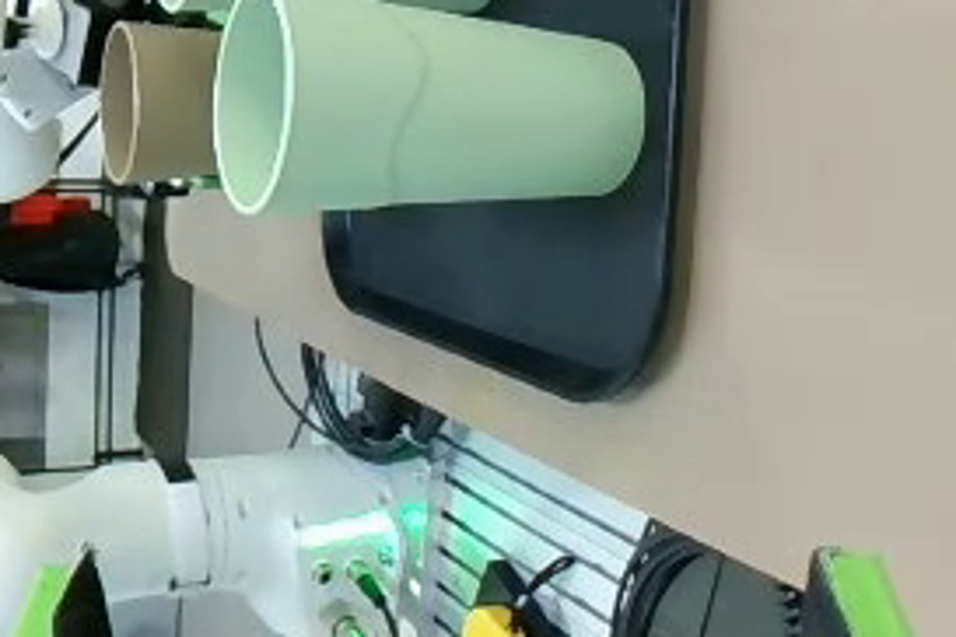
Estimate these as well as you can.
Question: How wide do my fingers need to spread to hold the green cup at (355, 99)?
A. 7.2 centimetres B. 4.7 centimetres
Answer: A

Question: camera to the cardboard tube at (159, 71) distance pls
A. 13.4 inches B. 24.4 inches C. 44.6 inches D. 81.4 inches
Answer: B

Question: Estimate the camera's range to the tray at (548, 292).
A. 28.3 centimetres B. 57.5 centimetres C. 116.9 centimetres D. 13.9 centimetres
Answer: B

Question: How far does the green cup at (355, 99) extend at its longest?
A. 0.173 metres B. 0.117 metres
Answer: A

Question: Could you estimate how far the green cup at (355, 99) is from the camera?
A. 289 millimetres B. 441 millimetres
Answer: B

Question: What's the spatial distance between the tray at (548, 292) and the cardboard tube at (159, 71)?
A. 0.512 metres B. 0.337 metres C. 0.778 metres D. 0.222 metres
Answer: D

